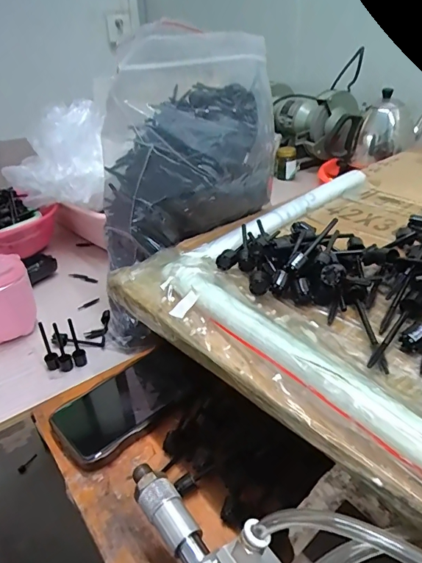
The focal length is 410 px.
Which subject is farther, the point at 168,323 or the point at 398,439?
the point at 168,323

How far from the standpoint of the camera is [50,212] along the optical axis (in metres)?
0.678

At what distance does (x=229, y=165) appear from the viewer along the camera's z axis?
418mm

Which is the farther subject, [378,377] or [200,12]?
[200,12]

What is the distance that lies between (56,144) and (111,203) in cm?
23.3

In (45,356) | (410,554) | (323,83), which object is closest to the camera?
(410,554)

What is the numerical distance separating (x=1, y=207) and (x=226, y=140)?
0.429m

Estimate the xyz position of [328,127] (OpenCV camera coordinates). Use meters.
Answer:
(0.265, -0.347, 0.933)

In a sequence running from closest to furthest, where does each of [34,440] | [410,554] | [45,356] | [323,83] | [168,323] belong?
1. [410,554]
2. [168,323]
3. [45,356]
4. [323,83]
5. [34,440]

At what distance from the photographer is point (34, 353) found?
19.49 inches

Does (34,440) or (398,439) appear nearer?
(398,439)

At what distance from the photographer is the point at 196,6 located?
3.907 feet

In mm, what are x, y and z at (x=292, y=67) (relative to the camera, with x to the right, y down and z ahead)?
(222, -582, 1126)

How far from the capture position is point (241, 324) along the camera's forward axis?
285 millimetres

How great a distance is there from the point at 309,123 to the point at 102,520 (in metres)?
0.890

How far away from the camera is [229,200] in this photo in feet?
1.423

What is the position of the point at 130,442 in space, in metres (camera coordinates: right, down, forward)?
(-0.074, 0.148, 0.380)

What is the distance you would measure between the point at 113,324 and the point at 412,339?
0.352 m

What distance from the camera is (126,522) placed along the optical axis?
0.325 m

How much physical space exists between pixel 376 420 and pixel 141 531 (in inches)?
8.44

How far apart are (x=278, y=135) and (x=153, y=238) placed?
0.648 m

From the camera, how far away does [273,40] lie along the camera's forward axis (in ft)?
3.685

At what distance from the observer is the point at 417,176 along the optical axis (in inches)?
22.63
